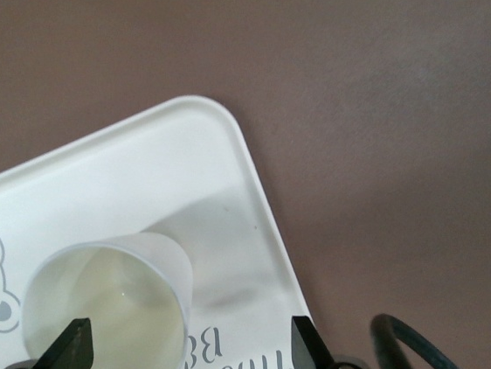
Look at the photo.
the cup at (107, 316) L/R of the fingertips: left
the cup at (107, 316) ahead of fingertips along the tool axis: 3.6 cm
